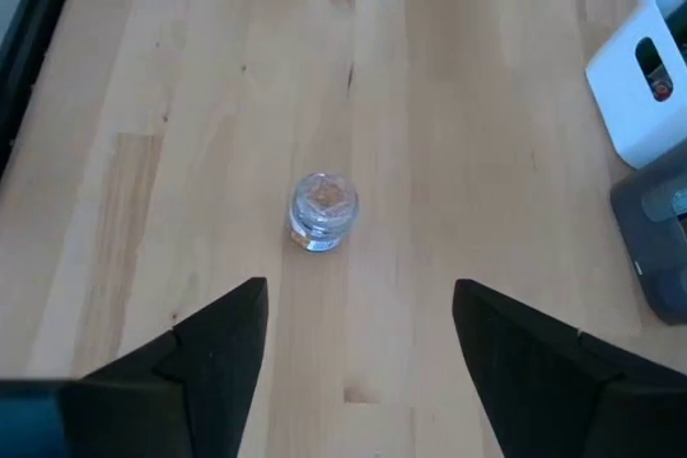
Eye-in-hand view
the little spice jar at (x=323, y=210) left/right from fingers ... left 0.012 metres
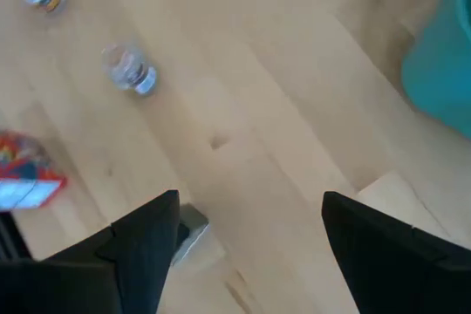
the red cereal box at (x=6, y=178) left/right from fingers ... left 0.200 metres
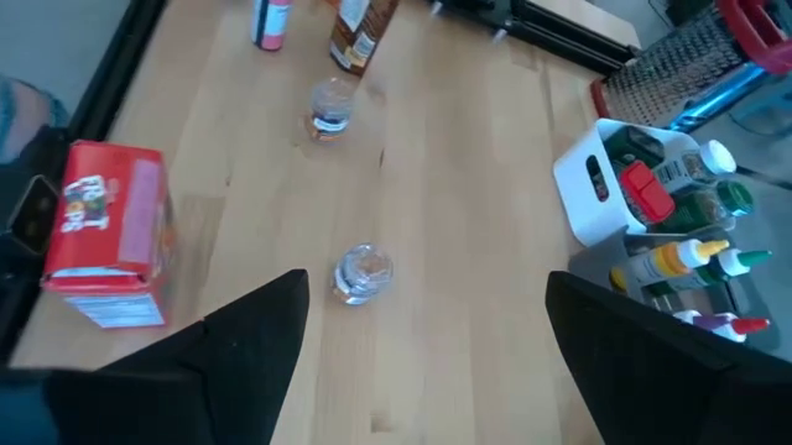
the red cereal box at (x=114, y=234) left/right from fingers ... left 0.140 metres
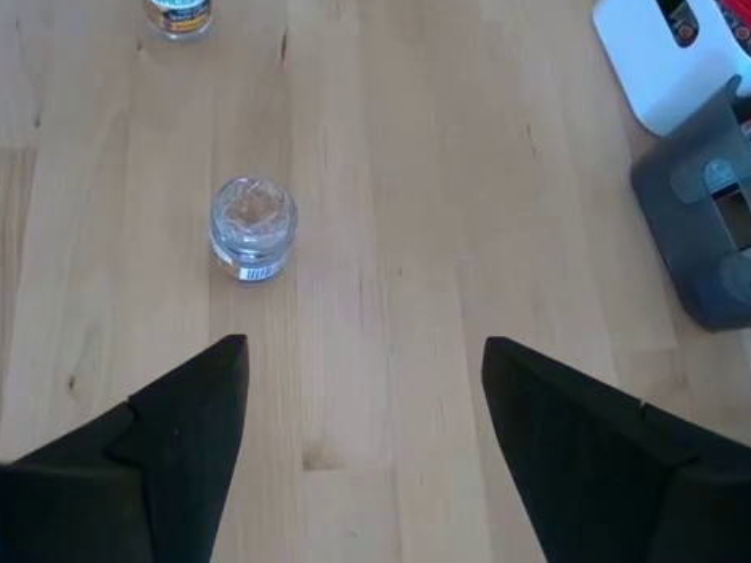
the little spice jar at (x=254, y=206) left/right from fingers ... left 0.041 metres
